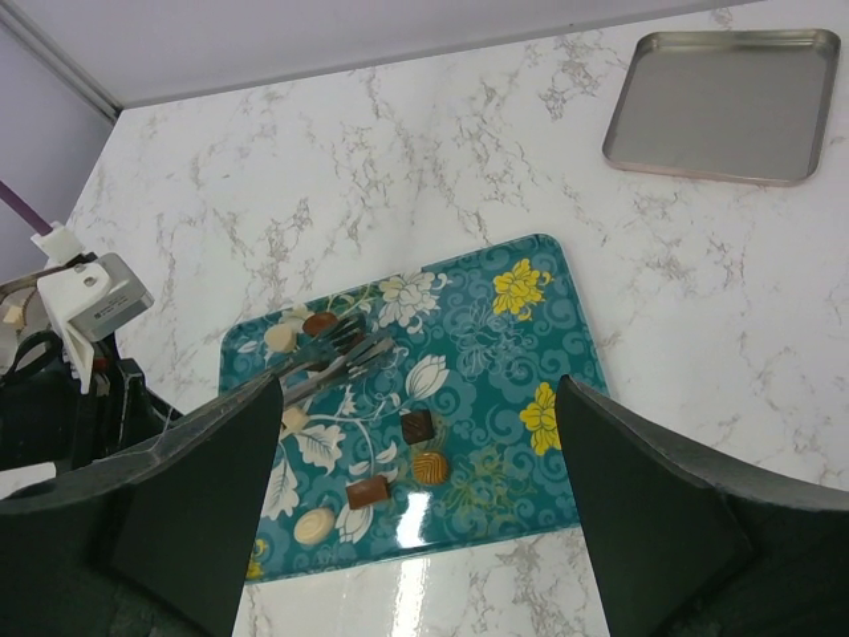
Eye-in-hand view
Question: In the robot's view, is the caramel round seen at (x=429, y=465) narrower than 5 cm?
[a] No [b] Yes
Answer: b

Question: Work out the camera-relative left/right, up/down and forward/back move that takes the caramel round seen at (x=429, y=465) to the spot where the chocolate seen at (x=366, y=491) is.
[a] left: 5.4 cm, down: 2.6 cm, forward: 0.9 cm [b] right: 5.4 cm, up: 2.6 cm, forward: 0.9 cm [c] right: 5.4 cm, down: 2.6 cm, forward: 0.9 cm [d] left: 5.4 cm, up: 2.6 cm, forward: 0.9 cm
Answer: a

